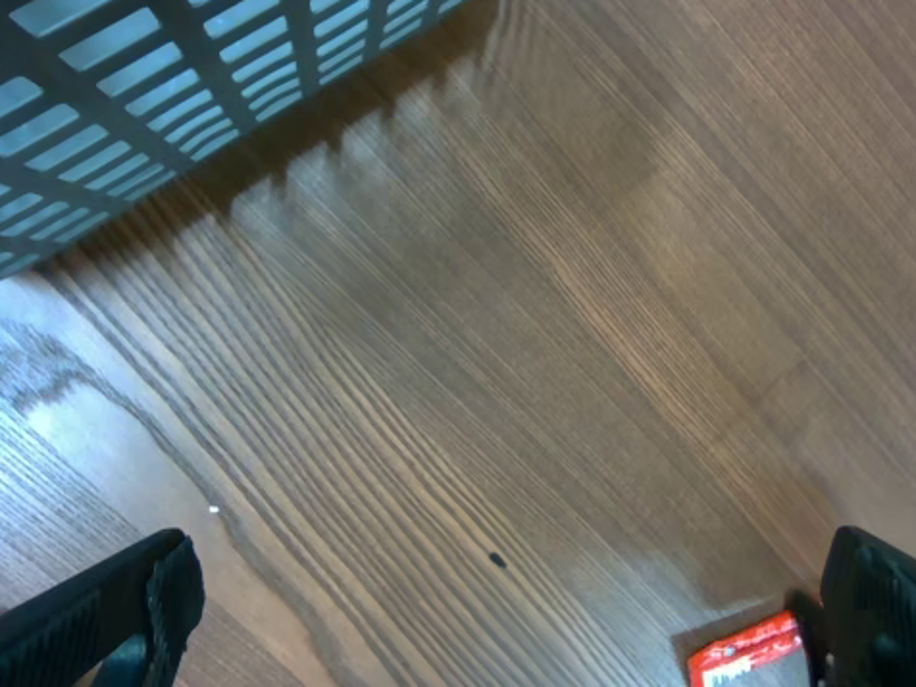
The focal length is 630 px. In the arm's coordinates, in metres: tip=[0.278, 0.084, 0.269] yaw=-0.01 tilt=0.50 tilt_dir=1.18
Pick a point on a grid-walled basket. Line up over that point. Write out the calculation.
Grid-walled basket: at (74, 93)
Where the gripper would land: (415, 400)
Gap right in the picture: about -0.109 m
Gap up in the picture: about 0.105 m
Picture right, in the arm's axes = (cos(yaw), sin(yaw)) = (cos(-0.01), sin(-0.01)) = (1.000, -0.010)
Picture up, in the arm's axes = (-sin(yaw), cos(yaw)) = (0.010, 1.000)
Move = gap right * picture right + gap up * picture up = -0.109 * (1.000, -0.010) + 0.105 * (0.010, 1.000) = (-0.108, 0.106) m
Target = tip + move = (0.278, 0.084) + (-0.108, 0.106) = (0.170, 0.190) m
Length of the move = sqrt((-0.108)^2 + 0.106^2) = 0.151 m
Lined up before moving (within 0.02 m)? 0.151 >= 0.02, so no
